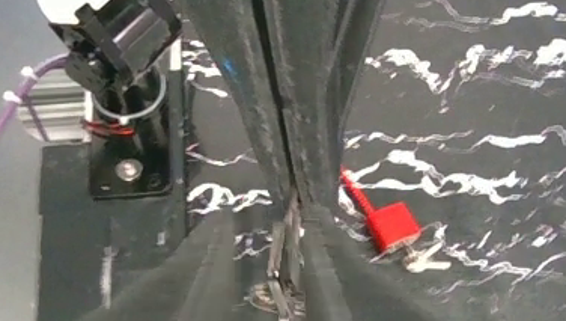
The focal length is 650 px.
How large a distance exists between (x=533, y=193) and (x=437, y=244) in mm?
98

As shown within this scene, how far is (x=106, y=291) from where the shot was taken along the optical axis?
51.2cm

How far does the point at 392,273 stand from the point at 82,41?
29.5 centimetres

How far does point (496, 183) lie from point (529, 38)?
6.41 inches

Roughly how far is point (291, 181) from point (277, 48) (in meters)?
0.035

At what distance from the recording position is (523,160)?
56.7cm

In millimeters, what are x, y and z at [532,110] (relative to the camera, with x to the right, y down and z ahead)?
(225, -45, 590)

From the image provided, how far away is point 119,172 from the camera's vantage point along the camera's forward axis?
1.811 feet

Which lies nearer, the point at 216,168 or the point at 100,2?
the point at 100,2

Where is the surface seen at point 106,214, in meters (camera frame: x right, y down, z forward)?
(-0.147, 0.045, 0.542)

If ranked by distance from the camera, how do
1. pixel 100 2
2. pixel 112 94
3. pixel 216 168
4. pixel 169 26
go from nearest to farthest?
pixel 100 2
pixel 169 26
pixel 112 94
pixel 216 168

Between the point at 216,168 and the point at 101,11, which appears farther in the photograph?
the point at 216,168

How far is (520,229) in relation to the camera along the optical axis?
53.9 centimetres

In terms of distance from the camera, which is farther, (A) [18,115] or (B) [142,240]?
(A) [18,115]

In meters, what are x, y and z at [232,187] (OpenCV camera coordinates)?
(-0.043, 0.022, 0.554)

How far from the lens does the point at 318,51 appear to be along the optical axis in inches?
5.71

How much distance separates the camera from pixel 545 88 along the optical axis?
60.2cm

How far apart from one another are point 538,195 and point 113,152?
0.362 metres

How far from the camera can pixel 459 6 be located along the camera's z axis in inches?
25.36

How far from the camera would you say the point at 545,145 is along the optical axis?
0.575 metres

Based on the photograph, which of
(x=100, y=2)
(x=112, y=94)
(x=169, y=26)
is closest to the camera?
(x=100, y=2)

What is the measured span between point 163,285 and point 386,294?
32 millimetres

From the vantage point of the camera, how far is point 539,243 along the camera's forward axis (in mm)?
533
